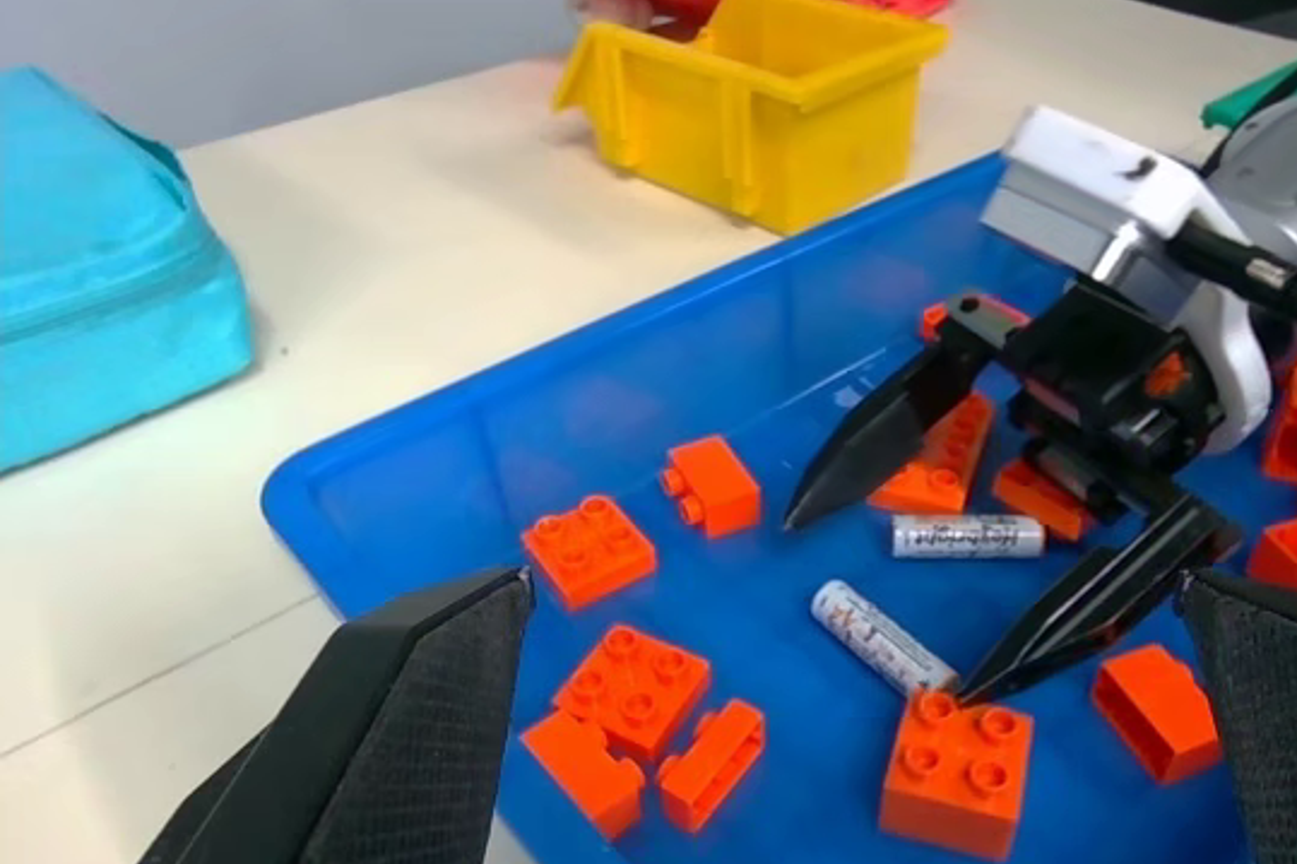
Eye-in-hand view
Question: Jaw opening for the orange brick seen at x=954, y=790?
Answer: 3.1 cm

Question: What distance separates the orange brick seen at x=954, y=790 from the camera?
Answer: 21.7 cm

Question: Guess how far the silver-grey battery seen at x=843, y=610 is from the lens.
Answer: 26.4 cm

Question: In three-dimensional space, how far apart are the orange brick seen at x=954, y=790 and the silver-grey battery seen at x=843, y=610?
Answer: 6.4 cm

